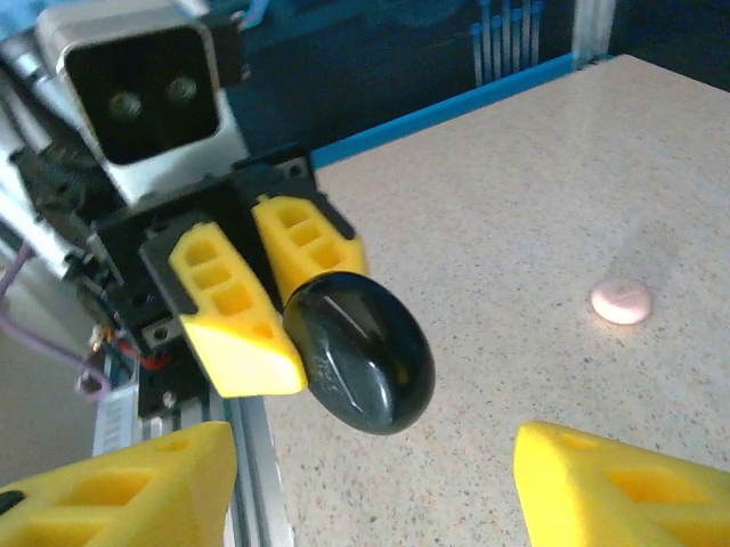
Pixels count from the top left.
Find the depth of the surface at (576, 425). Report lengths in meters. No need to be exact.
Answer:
The camera is 0.35 meters from the surface at (576, 425).
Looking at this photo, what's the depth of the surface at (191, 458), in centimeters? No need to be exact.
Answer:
Close to 7 centimeters.
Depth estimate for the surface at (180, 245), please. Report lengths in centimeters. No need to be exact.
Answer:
The depth is 15 centimeters.
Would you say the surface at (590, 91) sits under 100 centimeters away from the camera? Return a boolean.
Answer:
true
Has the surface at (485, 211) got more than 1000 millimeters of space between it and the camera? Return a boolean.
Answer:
false
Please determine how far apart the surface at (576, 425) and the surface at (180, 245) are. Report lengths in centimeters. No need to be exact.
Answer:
Around 33 centimeters, point to point.
